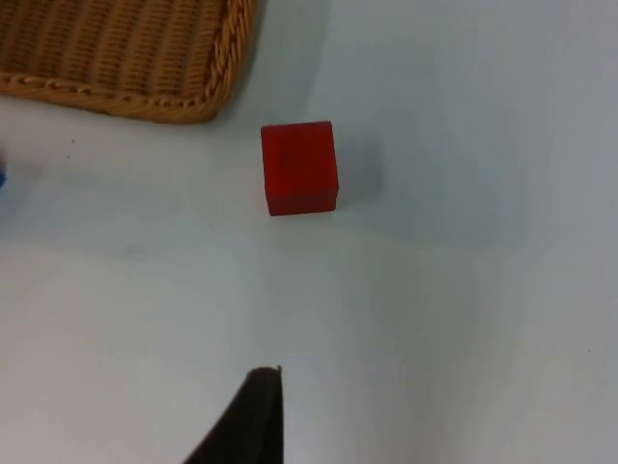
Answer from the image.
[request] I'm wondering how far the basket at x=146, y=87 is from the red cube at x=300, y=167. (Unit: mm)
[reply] 148mm or so.
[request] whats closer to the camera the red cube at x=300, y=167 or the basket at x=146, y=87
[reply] That's the red cube.
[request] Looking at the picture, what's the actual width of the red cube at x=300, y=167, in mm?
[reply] Approximately 48mm.
